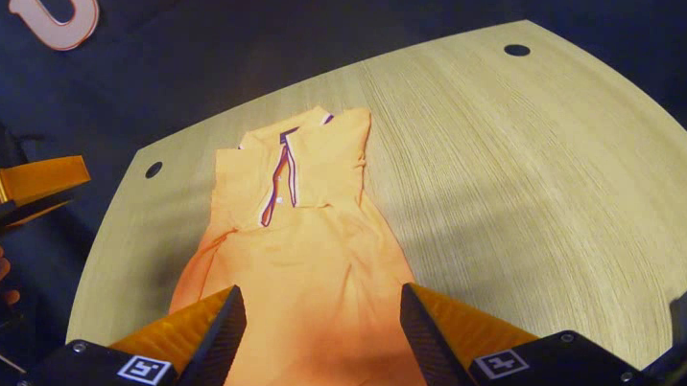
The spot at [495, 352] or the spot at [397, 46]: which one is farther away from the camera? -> The spot at [397, 46].
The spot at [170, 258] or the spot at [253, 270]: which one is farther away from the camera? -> The spot at [170, 258].
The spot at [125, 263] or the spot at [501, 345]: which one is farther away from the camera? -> The spot at [125, 263].
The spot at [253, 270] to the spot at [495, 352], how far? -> Roughly 30.2 cm.
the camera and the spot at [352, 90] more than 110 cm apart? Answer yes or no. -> No.
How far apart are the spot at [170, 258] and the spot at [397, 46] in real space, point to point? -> Roughly 64.6 cm.
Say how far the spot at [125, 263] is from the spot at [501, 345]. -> Roughly 55.9 cm.
